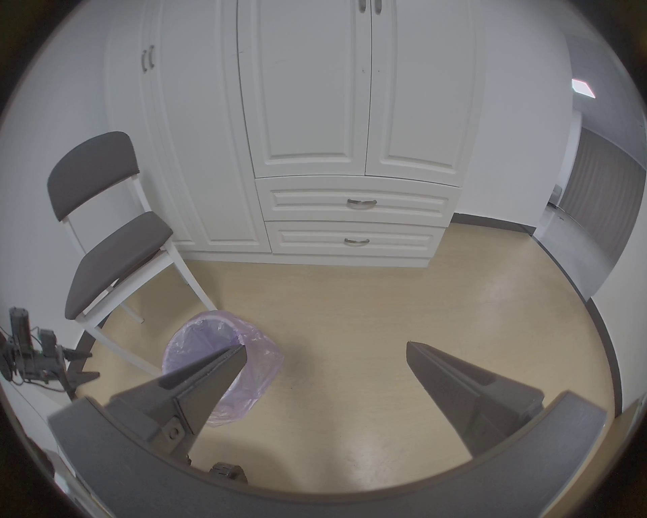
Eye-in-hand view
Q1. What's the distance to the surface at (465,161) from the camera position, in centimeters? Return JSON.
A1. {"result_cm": 47.3}

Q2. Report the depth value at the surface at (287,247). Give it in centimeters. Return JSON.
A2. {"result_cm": 80.8}

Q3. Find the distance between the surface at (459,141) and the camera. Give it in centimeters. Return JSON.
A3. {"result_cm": 43.5}

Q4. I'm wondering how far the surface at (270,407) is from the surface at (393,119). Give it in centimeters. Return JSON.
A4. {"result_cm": 96.3}

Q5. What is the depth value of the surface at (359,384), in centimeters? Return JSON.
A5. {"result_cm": 47.0}

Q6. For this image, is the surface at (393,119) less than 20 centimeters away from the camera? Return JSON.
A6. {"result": false}

